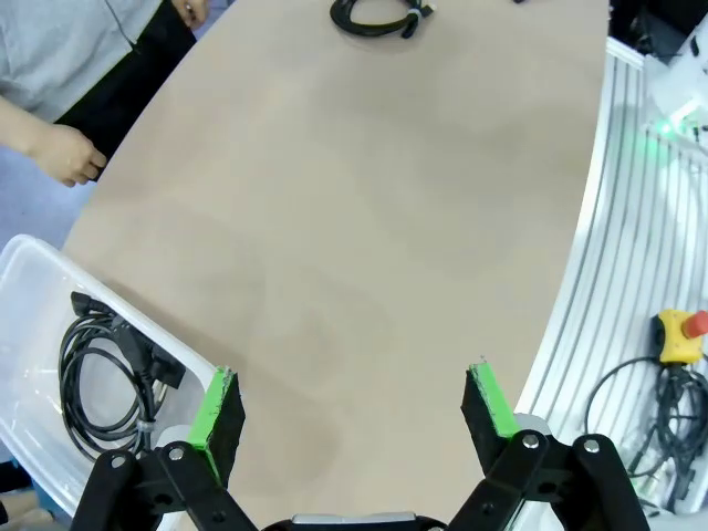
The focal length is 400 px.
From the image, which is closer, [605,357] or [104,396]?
[104,396]

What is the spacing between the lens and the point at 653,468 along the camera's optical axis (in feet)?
1.34

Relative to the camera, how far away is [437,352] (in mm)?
395

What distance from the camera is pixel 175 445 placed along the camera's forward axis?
9.6 cm

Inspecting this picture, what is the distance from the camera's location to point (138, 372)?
1.098 feet

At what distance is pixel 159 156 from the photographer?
478mm

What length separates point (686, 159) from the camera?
0.59m

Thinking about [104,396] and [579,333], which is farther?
[579,333]

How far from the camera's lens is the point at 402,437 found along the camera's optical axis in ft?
1.23

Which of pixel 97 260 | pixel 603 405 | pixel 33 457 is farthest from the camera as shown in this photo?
pixel 603 405

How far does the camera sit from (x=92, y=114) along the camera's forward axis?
22.35 inches

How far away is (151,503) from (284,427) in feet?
1.02

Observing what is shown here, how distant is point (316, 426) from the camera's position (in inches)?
15.10

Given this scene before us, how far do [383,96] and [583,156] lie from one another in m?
0.27

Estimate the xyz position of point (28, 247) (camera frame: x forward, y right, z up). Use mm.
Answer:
(339, -359, 27)

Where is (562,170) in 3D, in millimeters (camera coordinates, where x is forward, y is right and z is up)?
(437, 257, 124)

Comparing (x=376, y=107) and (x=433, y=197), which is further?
(x=376, y=107)

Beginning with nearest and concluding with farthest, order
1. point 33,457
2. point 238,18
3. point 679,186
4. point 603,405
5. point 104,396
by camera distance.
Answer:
point 33,457, point 104,396, point 603,405, point 238,18, point 679,186

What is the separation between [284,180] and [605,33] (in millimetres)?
591

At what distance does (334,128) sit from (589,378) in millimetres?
503

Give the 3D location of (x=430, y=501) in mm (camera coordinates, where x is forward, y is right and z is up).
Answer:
(357, 79, -233)

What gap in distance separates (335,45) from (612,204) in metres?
0.51

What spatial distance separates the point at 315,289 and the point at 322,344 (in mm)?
58
